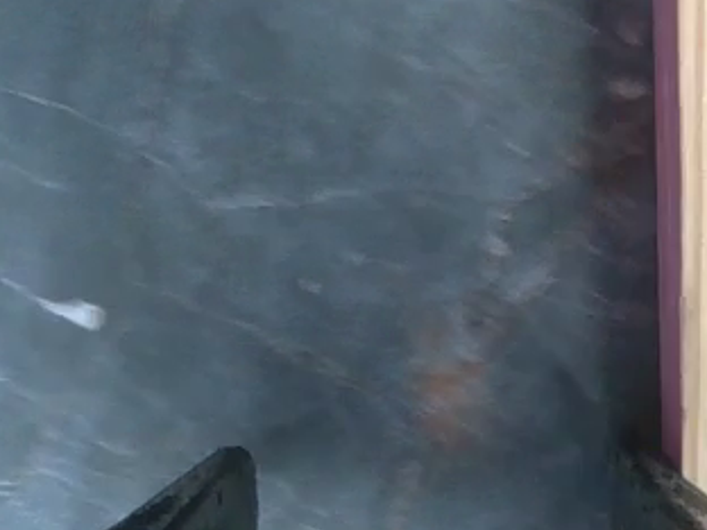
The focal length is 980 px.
How far does the point at (193, 223) lie from the point of view of this shot? Reply in plain English. The point at (193, 223) sits about 5.7 inches away.
Which one is closer to the lens, the point at (157, 411) or the point at (597, 193), in this image? Reply in plain English. The point at (597, 193), it seems.
How far back from the lens is the point at (472, 395)? Reply in plain English. Roughly 5.8 inches from the viewpoint.
Seen from the camera, which is farther off, the point at (547, 155) or the point at (78, 474)? Reply in plain English. It's the point at (78, 474).
what is distance of the point at (279, 306) to the camera
Reply in plain English. Depth: 5.8 inches.
